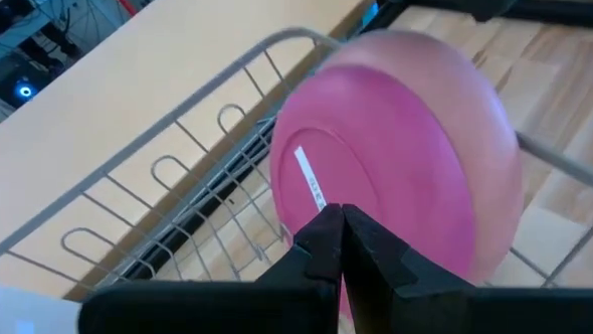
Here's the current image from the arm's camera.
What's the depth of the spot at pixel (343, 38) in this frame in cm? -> Approx. 53.9 centimeters.
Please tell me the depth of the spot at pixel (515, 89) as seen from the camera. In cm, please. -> Approx. 34.1 centimeters.
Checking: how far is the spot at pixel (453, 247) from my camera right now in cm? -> Approx. 16.9 centimeters.
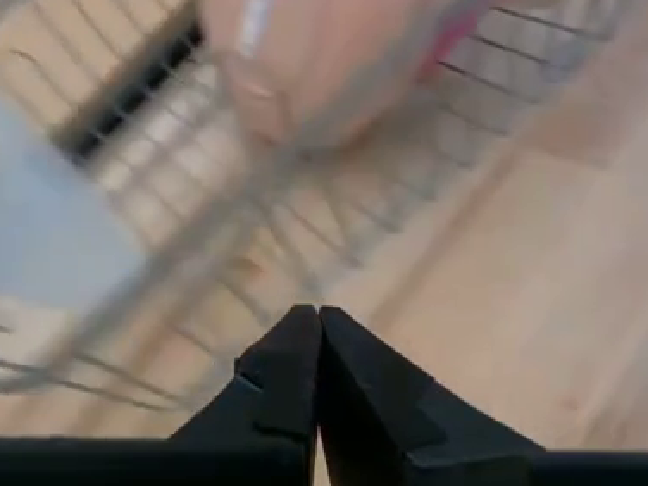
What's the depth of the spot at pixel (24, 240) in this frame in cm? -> Approx. 22.9 centimeters.
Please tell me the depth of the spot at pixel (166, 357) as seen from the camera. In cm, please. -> Approx. 33.6 centimeters.
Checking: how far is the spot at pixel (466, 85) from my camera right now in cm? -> Approx. 37.1 centimeters.
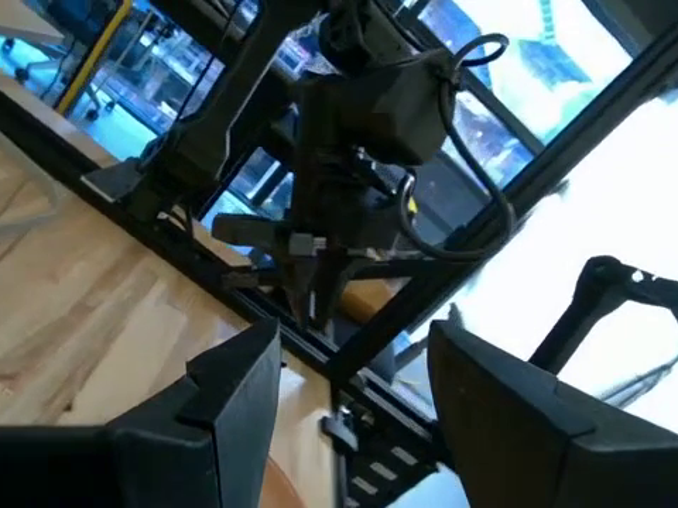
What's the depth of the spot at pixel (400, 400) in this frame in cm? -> Approx. 75.4 centimeters.
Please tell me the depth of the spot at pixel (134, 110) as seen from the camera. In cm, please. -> Approx. 243.5 centimeters.
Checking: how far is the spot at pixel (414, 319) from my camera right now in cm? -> Approx. 64.8 centimeters.
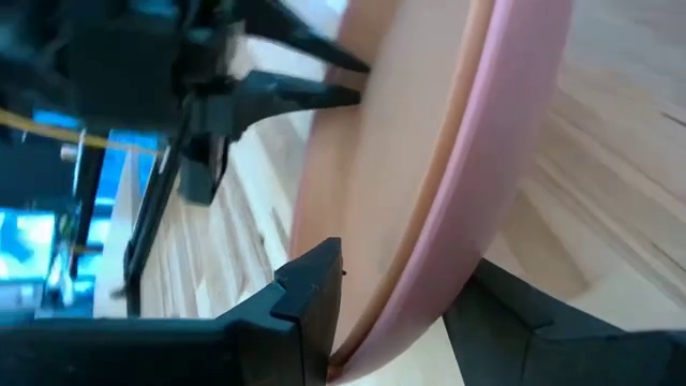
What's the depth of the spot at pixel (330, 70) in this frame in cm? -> Approx. 21.8 centimeters.
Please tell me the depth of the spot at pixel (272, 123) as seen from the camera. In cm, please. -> Approx. 31.3 centimeters.
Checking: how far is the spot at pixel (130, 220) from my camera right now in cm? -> Approx. 91.8 centimeters.
